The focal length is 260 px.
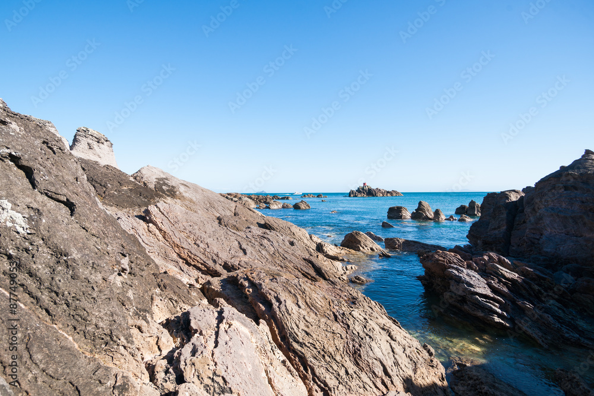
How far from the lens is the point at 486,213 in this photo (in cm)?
2466

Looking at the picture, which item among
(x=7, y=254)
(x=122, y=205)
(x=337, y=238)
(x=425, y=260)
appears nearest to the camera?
(x=7, y=254)

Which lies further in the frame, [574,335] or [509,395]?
[574,335]

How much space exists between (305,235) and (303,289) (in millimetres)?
11353

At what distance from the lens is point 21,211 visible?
15.6 ft

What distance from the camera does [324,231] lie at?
38.3m

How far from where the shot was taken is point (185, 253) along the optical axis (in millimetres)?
9820

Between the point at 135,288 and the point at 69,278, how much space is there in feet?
5.08

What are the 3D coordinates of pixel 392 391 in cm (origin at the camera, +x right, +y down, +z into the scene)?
(235, 477, 644)

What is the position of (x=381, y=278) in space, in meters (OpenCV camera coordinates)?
(5.93, 5.70, 18.44)

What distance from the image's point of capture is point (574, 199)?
52.3ft

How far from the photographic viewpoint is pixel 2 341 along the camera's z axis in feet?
12.1

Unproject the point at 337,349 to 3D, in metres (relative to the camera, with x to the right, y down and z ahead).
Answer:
(1.08, 4.03, 6.93)

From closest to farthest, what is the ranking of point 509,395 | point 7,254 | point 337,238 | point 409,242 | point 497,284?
point 7,254 < point 509,395 < point 497,284 < point 409,242 < point 337,238

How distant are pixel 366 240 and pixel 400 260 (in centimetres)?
403

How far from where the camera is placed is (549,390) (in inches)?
331

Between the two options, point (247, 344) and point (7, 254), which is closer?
point (7, 254)

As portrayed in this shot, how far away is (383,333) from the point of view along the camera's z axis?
7.73m

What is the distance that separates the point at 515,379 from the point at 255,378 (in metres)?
9.21

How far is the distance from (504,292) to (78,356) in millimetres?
16343

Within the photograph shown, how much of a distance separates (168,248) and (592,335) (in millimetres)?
17565

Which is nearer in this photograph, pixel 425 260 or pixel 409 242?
pixel 425 260

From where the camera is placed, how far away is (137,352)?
5039 mm
